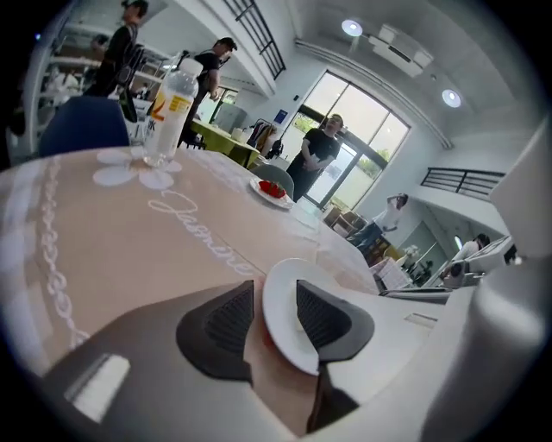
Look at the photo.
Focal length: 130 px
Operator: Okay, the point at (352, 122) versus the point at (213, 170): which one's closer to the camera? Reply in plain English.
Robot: Closer: the point at (213, 170)
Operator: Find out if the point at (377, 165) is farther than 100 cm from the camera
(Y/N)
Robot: Y
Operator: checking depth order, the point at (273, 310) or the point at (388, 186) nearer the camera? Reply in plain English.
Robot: Should be the point at (273, 310).
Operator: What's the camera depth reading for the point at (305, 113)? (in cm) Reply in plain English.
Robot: Close to 342 cm.
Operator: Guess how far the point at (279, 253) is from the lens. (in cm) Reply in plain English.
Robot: Its depth is about 20 cm.
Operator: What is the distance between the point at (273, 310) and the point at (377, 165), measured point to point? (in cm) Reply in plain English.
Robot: I get 479 cm.
